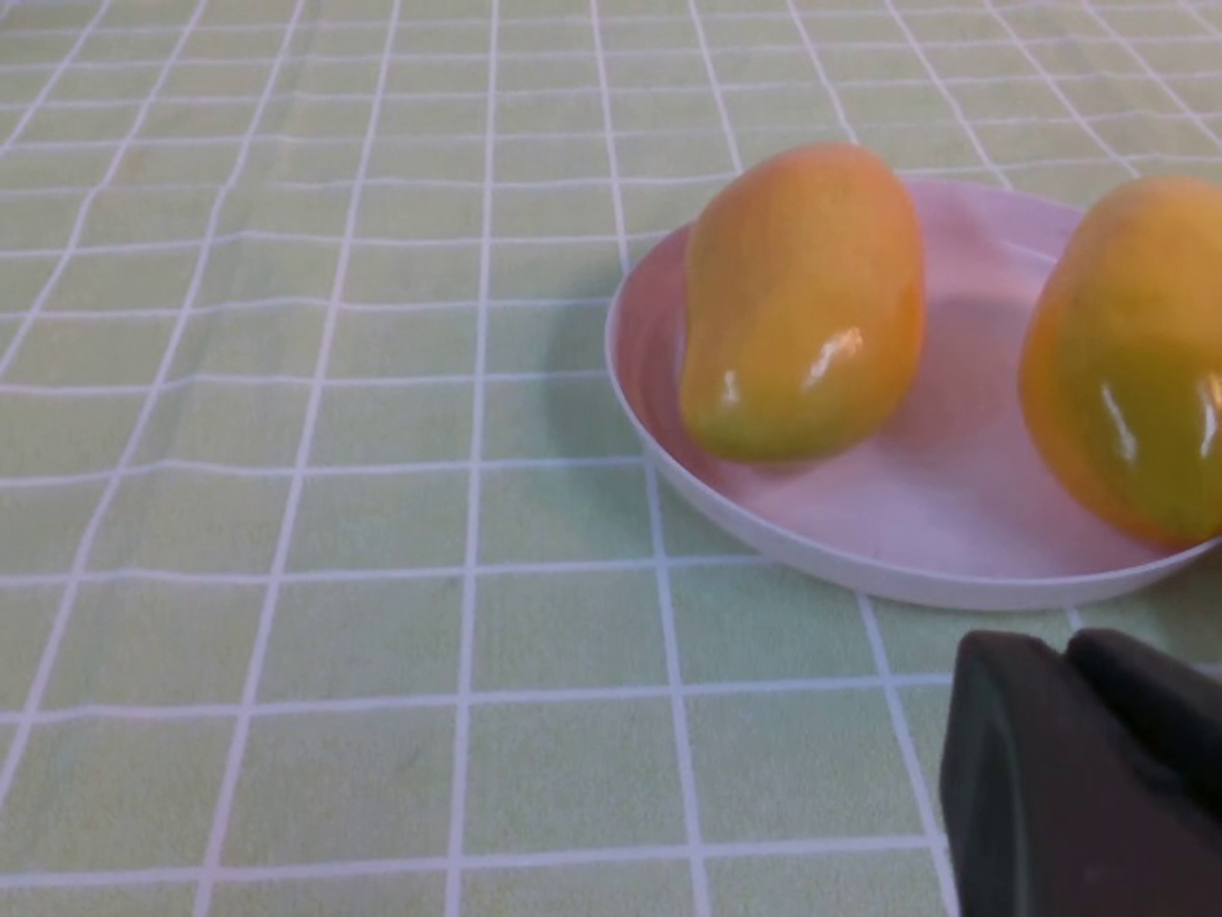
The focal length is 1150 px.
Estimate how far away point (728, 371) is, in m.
0.277
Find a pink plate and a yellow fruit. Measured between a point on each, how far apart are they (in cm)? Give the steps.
Pink plate: at (944, 514), depth ≈ 29.7 cm
Yellow fruit: at (804, 266), depth ≈ 28.4 cm
Gap across the image ≈ 7.2 cm
Depth gap = 29.7 − 28.4 = 1.3 cm
Straight-line distance = √(gap across the image² + depth gap²) = √(7.2² + 1.3²) = 7.3 cm
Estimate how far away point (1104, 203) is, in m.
0.309
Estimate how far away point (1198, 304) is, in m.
0.263
